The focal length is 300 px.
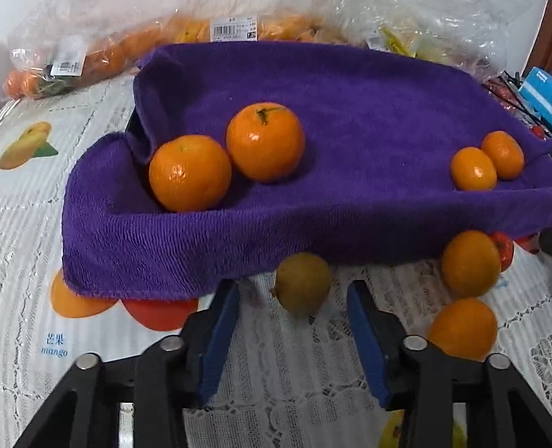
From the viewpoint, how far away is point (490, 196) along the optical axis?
128mm

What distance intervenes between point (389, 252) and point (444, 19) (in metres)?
0.287

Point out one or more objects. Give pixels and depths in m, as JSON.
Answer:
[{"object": "small red fruit", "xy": [503, 249], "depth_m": 0.129}]

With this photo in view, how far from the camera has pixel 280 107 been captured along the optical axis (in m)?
0.149

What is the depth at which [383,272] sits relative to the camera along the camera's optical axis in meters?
0.140

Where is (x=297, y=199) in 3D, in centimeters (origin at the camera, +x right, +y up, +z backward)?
(1.1, 1.3, -16.0)

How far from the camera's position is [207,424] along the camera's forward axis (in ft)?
0.302

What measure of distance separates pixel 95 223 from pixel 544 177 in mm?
316

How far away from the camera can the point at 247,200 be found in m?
0.156

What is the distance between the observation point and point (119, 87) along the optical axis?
9.24 inches

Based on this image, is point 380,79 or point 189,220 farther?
point 380,79

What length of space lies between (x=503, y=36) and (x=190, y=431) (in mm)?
426

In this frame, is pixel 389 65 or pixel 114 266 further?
pixel 389 65

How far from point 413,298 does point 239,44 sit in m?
0.243

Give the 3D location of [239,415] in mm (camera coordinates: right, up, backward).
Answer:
(-15, -74, -96)

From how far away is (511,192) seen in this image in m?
0.133

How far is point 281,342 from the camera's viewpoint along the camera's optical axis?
11.7cm
